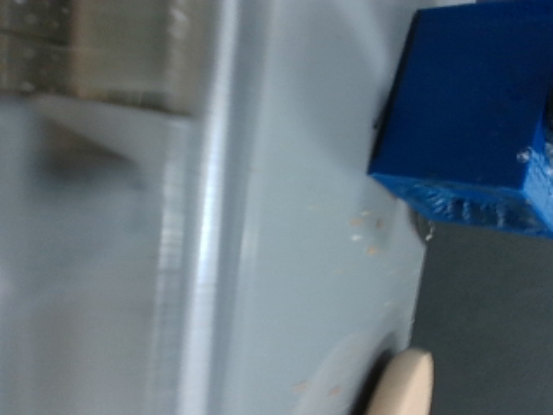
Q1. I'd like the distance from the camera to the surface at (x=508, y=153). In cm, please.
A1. 11.7 centimeters

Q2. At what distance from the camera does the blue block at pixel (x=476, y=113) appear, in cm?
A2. 12.4 centimeters

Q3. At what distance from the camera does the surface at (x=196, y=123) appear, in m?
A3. 0.080 meters

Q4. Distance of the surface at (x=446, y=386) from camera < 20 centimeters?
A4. no

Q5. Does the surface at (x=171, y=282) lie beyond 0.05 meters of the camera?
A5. yes

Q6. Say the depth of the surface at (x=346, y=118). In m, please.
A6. 0.119 meters

